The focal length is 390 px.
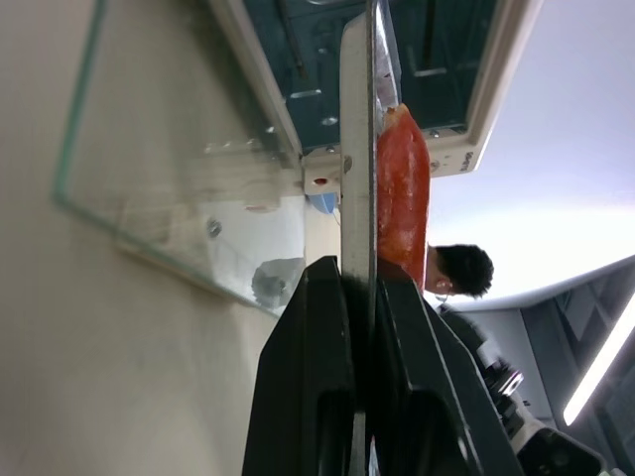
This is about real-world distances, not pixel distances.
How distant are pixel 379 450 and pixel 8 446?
99mm

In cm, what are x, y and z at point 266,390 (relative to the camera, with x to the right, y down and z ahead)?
(-0.8, 2.4, 6.1)

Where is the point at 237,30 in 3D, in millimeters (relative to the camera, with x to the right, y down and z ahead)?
(-47, -124, 228)

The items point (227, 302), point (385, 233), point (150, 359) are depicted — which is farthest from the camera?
point (227, 302)

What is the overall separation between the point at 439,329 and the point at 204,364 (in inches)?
5.92

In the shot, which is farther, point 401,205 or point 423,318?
point 401,205

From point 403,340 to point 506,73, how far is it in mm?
254

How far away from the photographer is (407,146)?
115mm

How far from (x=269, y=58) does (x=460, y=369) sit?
0.248 m

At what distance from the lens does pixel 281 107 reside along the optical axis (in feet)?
0.964

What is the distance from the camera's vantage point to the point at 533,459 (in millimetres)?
263

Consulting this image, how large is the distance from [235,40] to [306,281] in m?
0.212

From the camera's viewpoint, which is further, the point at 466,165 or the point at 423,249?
the point at 466,165

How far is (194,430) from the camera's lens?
177 mm

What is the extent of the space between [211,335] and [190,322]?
0.069 feet

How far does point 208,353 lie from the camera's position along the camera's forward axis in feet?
0.632

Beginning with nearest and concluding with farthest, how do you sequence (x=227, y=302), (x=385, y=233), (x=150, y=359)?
(x=385, y=233) < (x=150, y=359) < (x=227, y=302)

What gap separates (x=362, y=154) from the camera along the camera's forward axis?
7.8 centimetres

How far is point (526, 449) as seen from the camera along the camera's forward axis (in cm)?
26.7

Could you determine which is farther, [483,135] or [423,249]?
[483,135]

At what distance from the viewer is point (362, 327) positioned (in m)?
0.072

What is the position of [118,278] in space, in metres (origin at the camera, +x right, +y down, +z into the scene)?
(-0.071, 0.014, 0.138)

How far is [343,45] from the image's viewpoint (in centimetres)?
8.6
